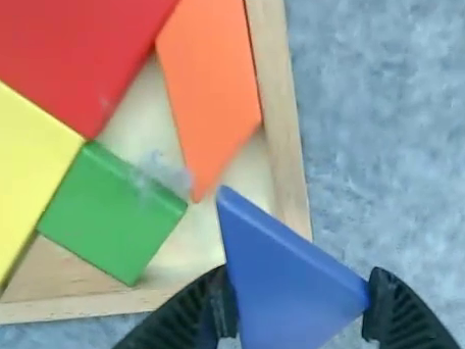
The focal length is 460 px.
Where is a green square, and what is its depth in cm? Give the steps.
Location: (111, 215)
Edge pixels: (61, 183), (160, 246)
Size in pixels = √((160 - 61)² + (246 - 183)²) = 117 px
Real size ≈ 3.5 cm
Distance from the camera = focal length × real size / size in pixels = 460 × 3.5 / 117 = 13.8 cm
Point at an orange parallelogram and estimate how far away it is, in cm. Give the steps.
Location: (210, 84)
Edge pixels: (166, 82), (253, 68)
Size in pixels = √((253 - 166)² + (82 - 68)²) = 88 px
Real size ≈ 2.5 cm
Distance from the camera = focal length × real size / size in pixels = 460 × 2.5 / 88 = 13.1 cm
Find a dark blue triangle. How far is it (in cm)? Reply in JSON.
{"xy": [283, 292], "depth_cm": 11.3}
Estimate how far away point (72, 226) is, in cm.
14.6
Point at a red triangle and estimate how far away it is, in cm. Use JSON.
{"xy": [70, 21], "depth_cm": 12.3}
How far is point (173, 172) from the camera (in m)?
0.144
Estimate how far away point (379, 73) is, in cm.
13.5
